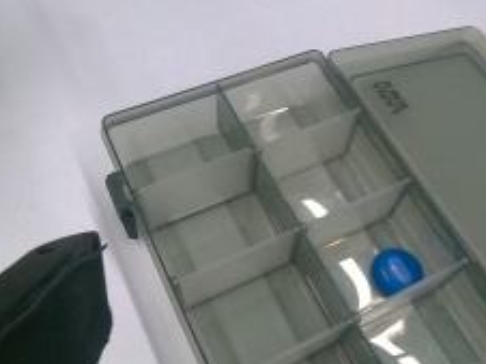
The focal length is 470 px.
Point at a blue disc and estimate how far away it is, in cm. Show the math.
Location: (398, 272)
Opposite edges: (374, 279), (414, 259)
Size in the image = sqrt((414 - 374)^2 + (279 - 259)^2) = 45 px
Physical size ≈ 2.5 cm
Distance from the camera = focal length * physical size / size in the image = 470 * 2.5 / 45 = 26.1 cm
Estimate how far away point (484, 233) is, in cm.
26.7
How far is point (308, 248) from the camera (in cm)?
21.9
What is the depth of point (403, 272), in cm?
24.7
